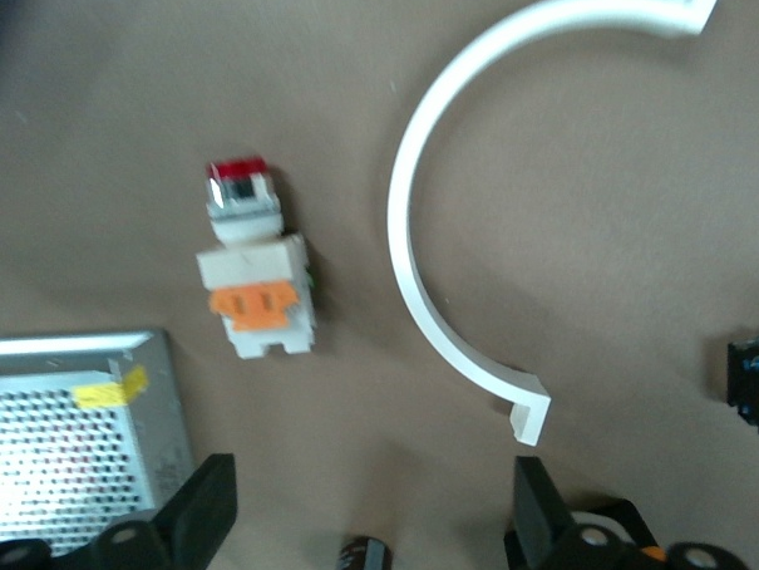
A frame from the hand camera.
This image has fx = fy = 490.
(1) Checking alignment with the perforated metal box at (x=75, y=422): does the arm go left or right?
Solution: left
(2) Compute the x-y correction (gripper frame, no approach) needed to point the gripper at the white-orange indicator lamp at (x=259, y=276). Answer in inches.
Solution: 1.8 in to the left, 2.7 in up
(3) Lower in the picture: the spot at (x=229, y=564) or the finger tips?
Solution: the spot at (x=229, y=564)
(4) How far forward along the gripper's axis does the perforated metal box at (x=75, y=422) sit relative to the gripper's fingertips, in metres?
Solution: 0.038 m
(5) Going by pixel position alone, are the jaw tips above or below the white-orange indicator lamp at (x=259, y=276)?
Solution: below
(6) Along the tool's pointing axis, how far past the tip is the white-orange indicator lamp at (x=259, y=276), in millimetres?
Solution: 32 mm
